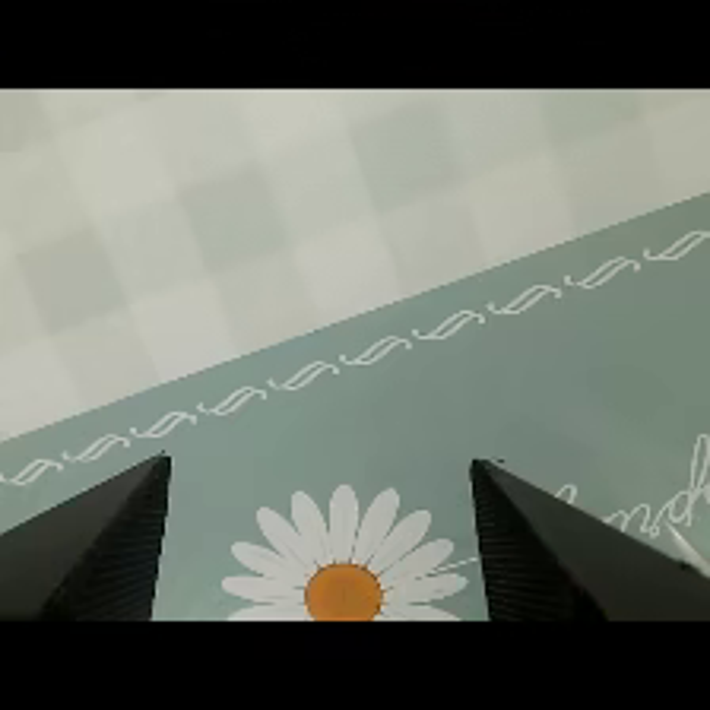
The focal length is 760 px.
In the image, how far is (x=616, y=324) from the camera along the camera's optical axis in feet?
1.120

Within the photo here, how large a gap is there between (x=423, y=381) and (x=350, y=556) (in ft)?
0.307

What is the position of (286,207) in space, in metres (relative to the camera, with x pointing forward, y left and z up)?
(0.331, 0.019, 0.069)

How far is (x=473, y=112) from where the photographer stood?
0.320 m

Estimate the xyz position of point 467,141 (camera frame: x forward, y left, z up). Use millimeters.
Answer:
(323, -58, 96)

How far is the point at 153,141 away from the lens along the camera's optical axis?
1.066 feet

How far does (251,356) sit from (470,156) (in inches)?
5.11

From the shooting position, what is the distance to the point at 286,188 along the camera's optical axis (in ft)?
1.079

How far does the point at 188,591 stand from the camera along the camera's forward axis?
375mm

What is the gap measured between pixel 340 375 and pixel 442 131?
11.5 centimetres

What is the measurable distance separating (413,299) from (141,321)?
12.3 centimetres

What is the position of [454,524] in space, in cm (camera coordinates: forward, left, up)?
(36.5, -5.9, -7.6)

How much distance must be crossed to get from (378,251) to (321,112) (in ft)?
0.209

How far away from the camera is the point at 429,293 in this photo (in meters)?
0.340

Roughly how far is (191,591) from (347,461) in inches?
4.03

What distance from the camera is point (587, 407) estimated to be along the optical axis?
0.351 meters

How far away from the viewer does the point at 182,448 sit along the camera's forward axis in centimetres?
35.8

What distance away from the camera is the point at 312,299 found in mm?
341
